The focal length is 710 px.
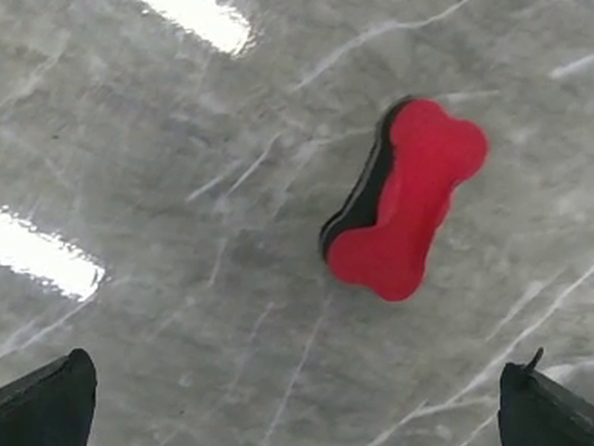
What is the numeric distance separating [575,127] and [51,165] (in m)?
0.202

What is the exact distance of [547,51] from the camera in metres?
0.278

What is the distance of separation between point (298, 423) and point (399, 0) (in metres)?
0.170

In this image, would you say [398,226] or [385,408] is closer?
[398,226]

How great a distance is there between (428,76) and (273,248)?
0.288ft

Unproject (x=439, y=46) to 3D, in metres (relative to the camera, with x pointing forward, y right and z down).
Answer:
(0.270, 0.054, -0.066)

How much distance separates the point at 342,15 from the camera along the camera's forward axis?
0.262m

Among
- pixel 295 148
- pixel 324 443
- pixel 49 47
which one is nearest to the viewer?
pixel 49 47

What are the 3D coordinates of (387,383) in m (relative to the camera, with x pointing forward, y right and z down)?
(0.293, 0.038, 0.068)

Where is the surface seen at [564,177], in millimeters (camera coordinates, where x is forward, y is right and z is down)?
(289, 110, -18)

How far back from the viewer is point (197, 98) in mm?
259

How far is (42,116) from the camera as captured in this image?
0.251 meters

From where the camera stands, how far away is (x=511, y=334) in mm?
299

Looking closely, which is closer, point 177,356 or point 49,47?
point 49,47

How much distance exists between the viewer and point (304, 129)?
10.53 inches

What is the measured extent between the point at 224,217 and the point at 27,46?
88 mm

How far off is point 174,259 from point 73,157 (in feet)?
0.166

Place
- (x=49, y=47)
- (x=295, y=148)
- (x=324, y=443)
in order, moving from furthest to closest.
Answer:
(x=324, y=443) → (x=295, y=148) → (x=49, y=47)

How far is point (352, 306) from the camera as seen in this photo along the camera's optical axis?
284 millimetres

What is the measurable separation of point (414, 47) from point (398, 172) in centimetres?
4.9

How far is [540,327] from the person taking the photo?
0.988 feet

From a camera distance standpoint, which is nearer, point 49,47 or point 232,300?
point 49,47

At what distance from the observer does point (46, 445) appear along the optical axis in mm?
125
